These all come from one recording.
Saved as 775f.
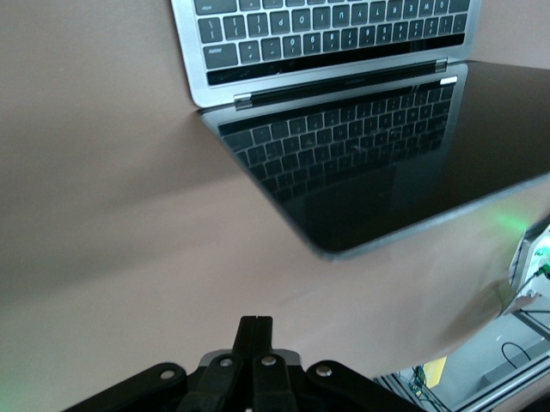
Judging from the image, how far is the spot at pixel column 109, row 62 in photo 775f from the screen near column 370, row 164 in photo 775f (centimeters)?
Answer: Roughly 19.2 centimetres.
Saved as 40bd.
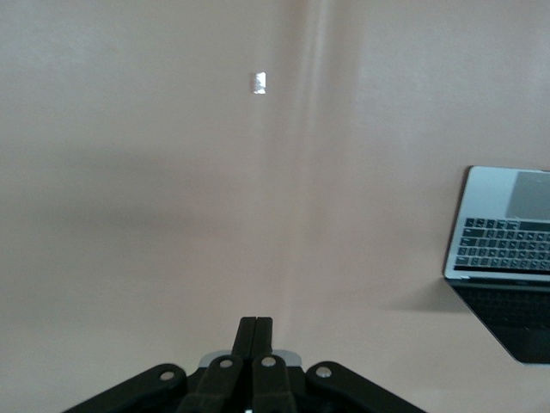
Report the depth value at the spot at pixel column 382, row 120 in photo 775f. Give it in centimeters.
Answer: Roughly 23.1 centimetres.
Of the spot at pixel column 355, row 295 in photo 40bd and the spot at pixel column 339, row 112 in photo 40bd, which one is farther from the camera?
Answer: The spot at pixel column 355, row 295 in photo 40bd.
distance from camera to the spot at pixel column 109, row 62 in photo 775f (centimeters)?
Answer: Roughly 23.1 centimetres.
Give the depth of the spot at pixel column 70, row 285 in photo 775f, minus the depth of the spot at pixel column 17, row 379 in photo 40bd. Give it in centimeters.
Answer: -35.9 centimetres.
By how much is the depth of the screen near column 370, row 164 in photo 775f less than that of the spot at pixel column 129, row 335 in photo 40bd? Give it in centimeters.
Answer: 45.2 centimetres.
